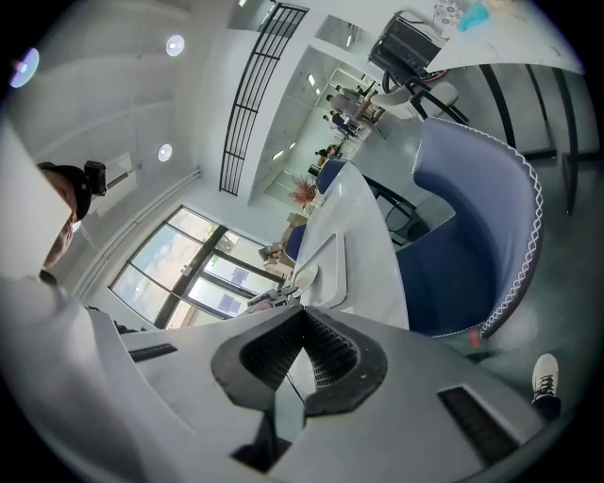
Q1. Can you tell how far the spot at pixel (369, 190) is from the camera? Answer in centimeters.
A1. approx. 46.2 cm

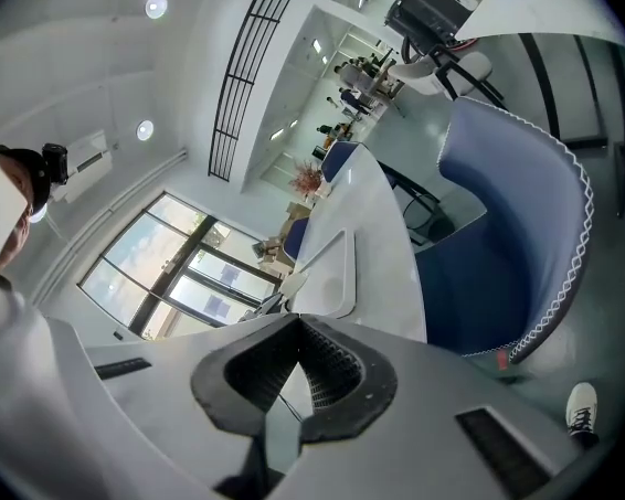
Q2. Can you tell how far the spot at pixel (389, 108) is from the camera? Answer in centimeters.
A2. approx. 260.7 cm

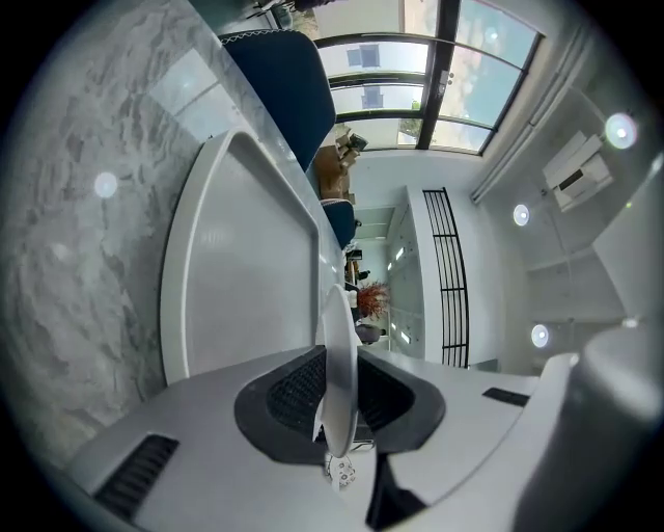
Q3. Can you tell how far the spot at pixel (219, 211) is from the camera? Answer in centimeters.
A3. approx. 10.8 cm

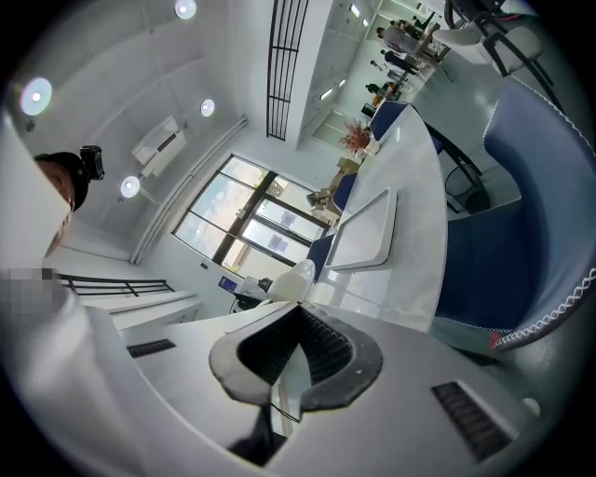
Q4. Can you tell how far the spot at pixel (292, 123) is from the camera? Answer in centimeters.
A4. approx. 368.1 cm

